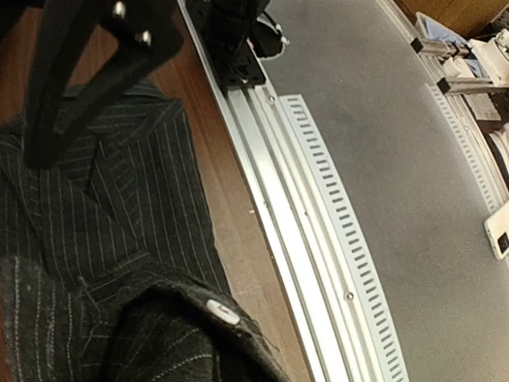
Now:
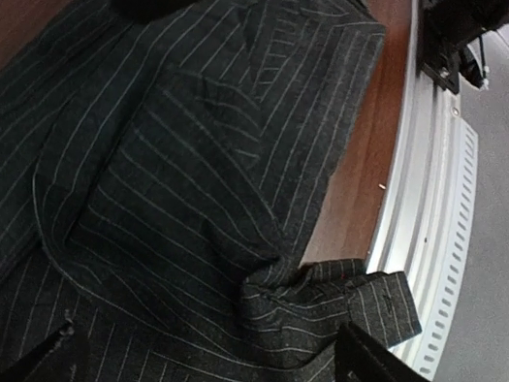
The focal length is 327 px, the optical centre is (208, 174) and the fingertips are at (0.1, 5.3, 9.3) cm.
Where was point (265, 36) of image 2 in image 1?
[113, 193]
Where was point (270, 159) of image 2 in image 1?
[175, 267]
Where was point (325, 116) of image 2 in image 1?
[184, 213]
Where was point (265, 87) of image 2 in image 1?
[139, 226]
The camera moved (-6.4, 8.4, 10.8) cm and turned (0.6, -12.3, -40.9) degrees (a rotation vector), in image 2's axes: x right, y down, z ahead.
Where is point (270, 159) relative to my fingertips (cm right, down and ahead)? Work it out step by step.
Same point in image 1: (175, 267)
Lens distortion: small
Corrected for the turn = (175, 267) rotated by (-0.6, 12.3, 40.9) degrees = (186, 249)
Shift in y = 249 − 159 = 90 px
Pixels from centre = 249 − 174 = 75 px
Depth = (focal length × move down − pixels from centre × move ahead) / shift = (327 × 8.4 − 75 × 10.8) / 90 = (2746.8 − 810) / 90 = 1936.8 / 90 = 21.5 cm
Right of the camera = (x − centre x) × depth / focal length = (270 − 208) × 21.5 / 327 = 4.1 cm
Down from the camera = (y − centre y) × depth / focal length = (159 − 174) × 21.5 / 327 = -1.0 cm
Offset = (right, down, depth) − fingertips = (4.1, -1.0, 21.5) − (0.1, 5.3, 9.3) = (4.0, -6.3, 12.2) cm
If I closed now, would that point be between the fingertips? no
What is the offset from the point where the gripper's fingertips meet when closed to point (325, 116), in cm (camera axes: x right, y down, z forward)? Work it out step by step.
Same point in image 1: (184, 213)
Lens distortion: small
Corrected for the turn = (184, 213) rotated by (-0.6, 12.3, 40.9) degrees = (228, 215)
Shift in y = 215 − 116 = 99 px
Pixels from centre = 215 − 174 = 41 px
Depth = (focal length × move down − pixels from centre × move ahead) / shift = (327 × 8.4 − 41 × 10.8) / 99 = (2746.8 − 442.8) / 99 = 2304 / 99 = 23.3 cm
Right of the camera ≈ 8.8 cm
Down from the camera ≈ -4.3 cm
Offset = (right, down, depth) − fingertips = (8.8, -4.3, 23.3) − (0.1, 5.3, 9.3) = (8.7, -9.6, 14.0) cm
If I closed now, would that point be between the fingertips? no
